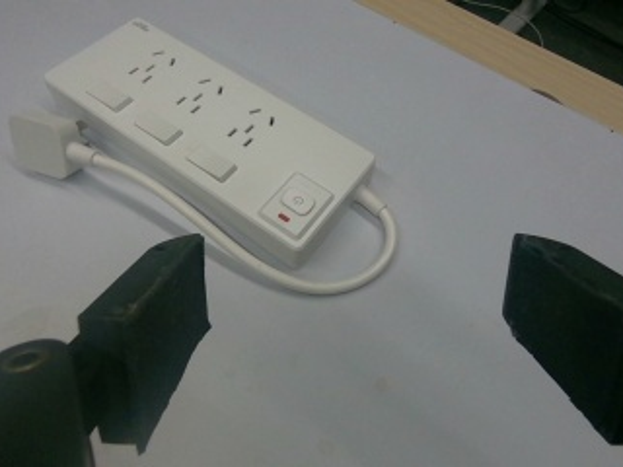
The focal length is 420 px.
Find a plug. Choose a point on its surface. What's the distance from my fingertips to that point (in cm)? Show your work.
Where the fingertips would meet: pixel (350, 257), depth: about 11.2 cm
Plug: pixel (43, 131), depth: about 24.6 cm
Ahead = object depth - fingertip depth = 24.6 - 11.2 = 13.4 cm
Right of the fingertips: about -16.8 cm
Down from the fingertips: about -6.6 cm
Distance = sqrt(ahead^2 + right^2 + down^2) = sqrt(13.4^2 + (-16.8)^2 + (-6.6)^2) = 22.5 cm
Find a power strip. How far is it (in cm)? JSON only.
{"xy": [238, 150], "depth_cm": 26.1}
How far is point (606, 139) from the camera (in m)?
0.322
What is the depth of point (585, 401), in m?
0.074
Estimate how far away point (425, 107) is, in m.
0.327
